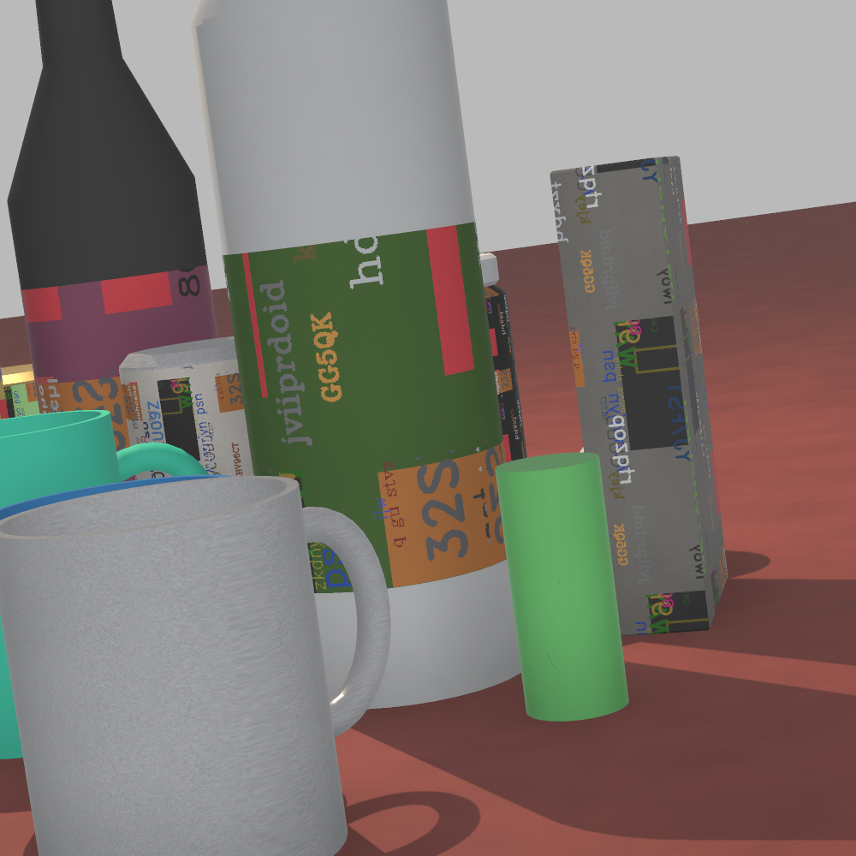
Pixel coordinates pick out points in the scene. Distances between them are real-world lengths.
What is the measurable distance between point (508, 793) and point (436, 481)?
0.135 meters

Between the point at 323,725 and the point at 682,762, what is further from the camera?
the point at 682,762

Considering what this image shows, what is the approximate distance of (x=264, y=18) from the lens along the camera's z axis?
24.43 inches

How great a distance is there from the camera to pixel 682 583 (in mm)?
692

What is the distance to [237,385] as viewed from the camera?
699 mm

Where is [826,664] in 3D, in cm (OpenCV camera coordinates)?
(12.9, 7.6, 62.6)

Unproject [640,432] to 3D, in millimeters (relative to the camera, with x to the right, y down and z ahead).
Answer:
(75, 2, 687)

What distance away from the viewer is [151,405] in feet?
2.307

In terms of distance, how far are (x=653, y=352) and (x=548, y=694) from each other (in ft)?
0.467

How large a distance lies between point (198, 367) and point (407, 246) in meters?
0.106

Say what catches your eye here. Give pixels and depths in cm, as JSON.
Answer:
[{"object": "cylinder", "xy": [562, 586], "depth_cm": 59.5}, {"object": "mug", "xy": [184, 668], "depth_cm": 47.3}]

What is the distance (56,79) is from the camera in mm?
765

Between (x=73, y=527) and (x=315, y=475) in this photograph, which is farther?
(x=315, y=475)

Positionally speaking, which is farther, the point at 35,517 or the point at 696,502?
the point at 696,502

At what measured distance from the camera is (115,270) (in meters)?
0.753

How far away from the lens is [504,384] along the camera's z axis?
93.4cm

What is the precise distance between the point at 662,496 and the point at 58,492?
0.211 metres

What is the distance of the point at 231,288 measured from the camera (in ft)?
2.150
